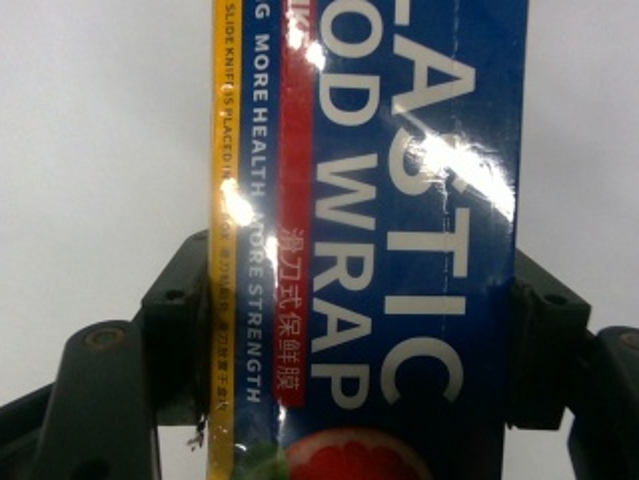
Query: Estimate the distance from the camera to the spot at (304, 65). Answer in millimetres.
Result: 70 mm
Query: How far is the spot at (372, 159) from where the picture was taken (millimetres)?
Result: 68 mm
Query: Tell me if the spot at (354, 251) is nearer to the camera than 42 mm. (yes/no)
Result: No
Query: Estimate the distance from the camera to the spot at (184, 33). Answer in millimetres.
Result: 171 mm
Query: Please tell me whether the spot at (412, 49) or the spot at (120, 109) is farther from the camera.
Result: The spot at (120, 109)
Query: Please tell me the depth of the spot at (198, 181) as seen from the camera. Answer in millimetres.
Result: 177 mm
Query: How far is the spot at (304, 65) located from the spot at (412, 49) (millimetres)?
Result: 17 mm
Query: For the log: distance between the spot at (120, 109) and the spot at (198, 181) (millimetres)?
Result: 43 mm
